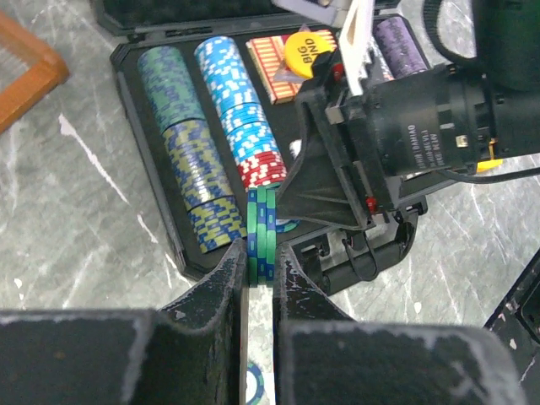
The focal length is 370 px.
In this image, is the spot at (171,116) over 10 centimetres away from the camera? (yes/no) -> Yes
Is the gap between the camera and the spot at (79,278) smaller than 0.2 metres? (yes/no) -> No
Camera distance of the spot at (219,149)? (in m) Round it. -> Roughly 0.31 metres
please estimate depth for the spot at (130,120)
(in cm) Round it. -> Roughly 30 centimetres
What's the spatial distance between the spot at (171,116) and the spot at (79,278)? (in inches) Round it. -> Roughly 6 inches
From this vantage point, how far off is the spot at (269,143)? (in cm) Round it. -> Roughly 31 centimetres
